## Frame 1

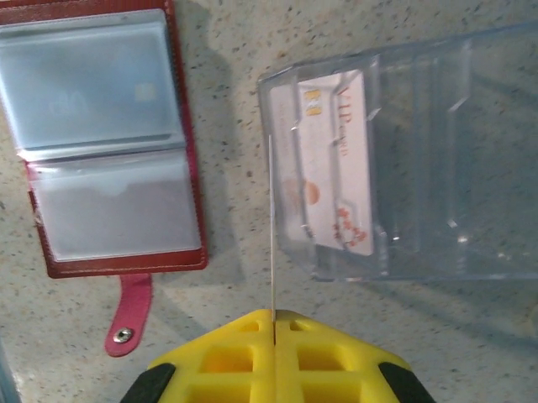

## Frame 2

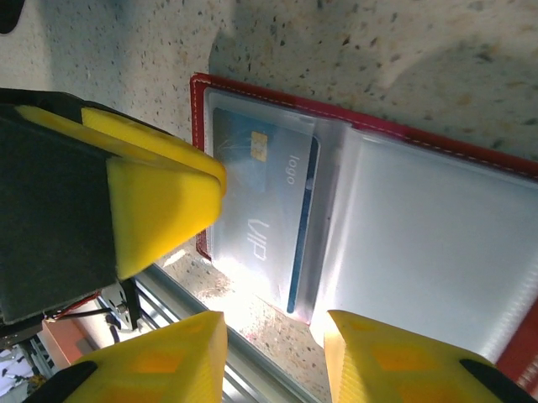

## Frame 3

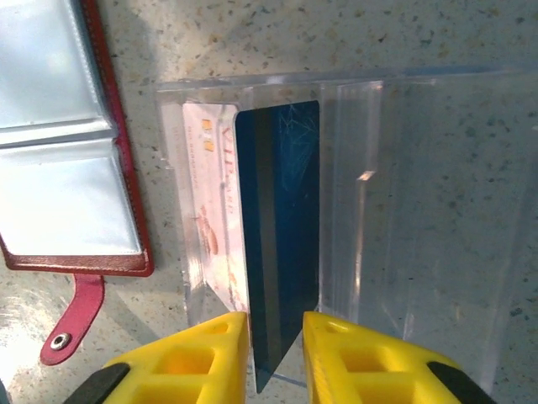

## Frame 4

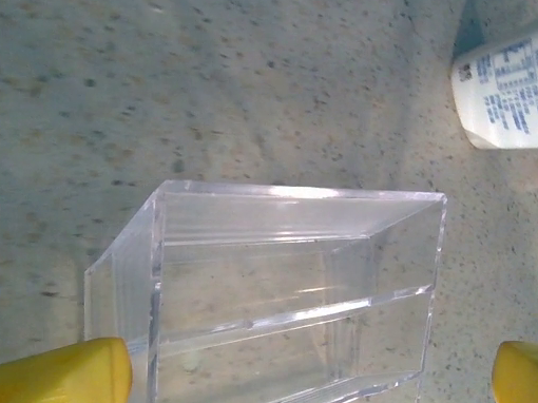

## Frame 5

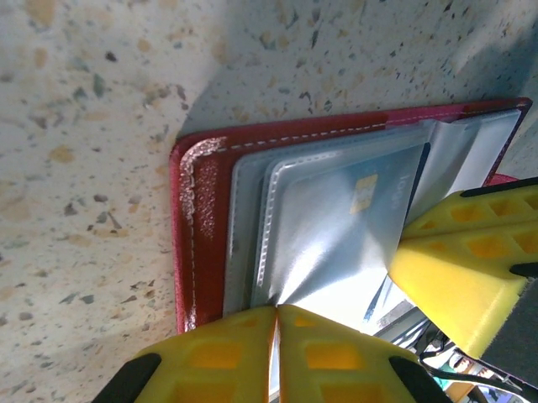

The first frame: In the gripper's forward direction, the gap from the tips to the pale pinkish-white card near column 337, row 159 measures 3.3 inches.
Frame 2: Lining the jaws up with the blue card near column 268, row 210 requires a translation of 0.1 inches left and 0.3 inches up.
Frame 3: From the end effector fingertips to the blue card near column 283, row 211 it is 1.4 inches.
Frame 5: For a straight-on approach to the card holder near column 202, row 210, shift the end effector 0.5 inches left and 1.7 inches up.
